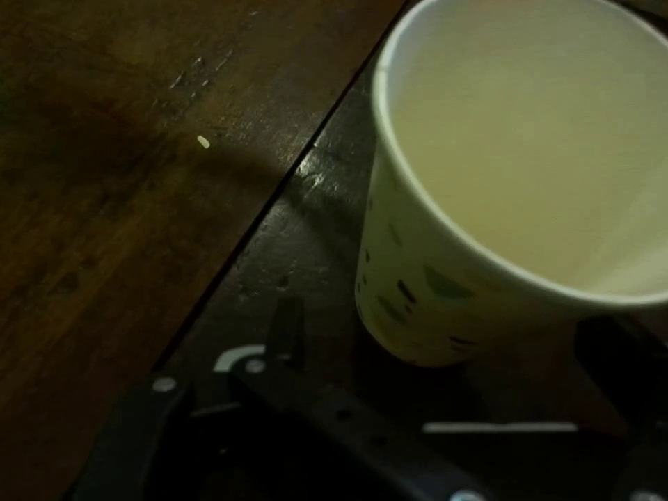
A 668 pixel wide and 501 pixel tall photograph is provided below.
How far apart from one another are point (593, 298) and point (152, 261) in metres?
0.17

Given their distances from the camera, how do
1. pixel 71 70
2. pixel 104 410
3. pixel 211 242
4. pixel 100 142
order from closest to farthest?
pixel 104 410 → pixel 211 242 → pixel 100 142 → pixel 71 70

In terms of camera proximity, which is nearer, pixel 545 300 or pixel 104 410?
pixel 545 300

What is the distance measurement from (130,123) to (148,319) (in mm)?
102

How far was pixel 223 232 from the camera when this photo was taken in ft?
0.71

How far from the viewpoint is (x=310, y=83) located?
26.2cm

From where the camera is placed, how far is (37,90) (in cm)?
25.4

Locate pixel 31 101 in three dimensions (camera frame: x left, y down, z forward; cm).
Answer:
(14.5, -7.1, 25.0)

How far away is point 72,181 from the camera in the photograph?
22.7cm

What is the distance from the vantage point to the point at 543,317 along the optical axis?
10.9cm

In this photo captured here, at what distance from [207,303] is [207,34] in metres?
0.16

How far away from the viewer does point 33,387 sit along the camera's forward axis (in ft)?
0.60

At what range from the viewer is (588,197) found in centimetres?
15.7

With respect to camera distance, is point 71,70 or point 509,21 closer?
point 509,21

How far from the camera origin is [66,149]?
0.774 feet

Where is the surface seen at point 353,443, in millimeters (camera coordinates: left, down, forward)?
(-3, 32, 84)

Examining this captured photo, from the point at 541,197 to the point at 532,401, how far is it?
8.2 centimetres

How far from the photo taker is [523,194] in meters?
0.18

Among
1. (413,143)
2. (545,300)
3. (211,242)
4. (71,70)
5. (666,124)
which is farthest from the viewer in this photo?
(71,70)

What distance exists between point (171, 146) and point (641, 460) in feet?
0.71

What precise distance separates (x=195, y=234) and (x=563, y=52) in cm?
15.1

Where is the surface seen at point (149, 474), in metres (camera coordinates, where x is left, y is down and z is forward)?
(0.030, 0.036, 0.083)

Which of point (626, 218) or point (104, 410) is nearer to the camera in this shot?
point (626, 218)
